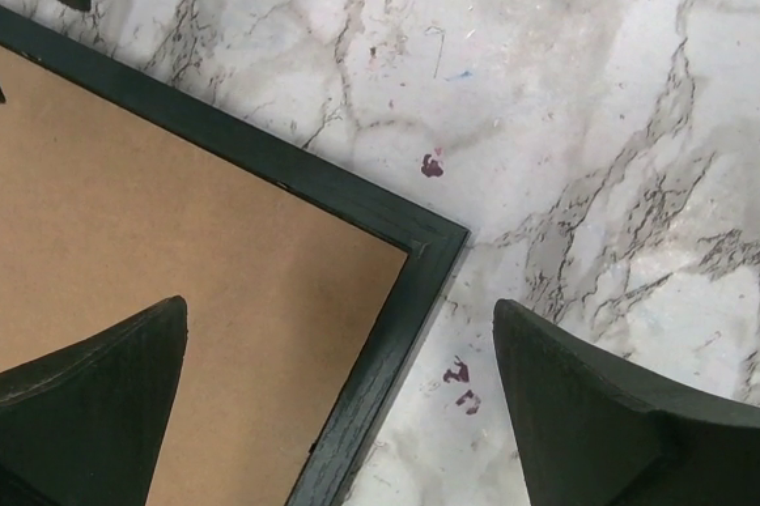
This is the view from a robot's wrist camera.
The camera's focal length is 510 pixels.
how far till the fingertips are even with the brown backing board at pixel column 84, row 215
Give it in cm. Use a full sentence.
Moving straight along its axis, the tool tip reaches the level of the brown backing board at pixel column 84, row 215 after 7.8 cm.
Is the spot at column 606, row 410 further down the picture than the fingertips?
Yes.
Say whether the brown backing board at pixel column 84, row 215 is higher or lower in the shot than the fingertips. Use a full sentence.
The brown backing board at pixel column 84, row 215 is higher in the shot.
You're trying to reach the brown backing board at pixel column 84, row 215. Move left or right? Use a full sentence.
The side of the gripper that the brown backing board at pixel column 84, row 215 is on is the left.
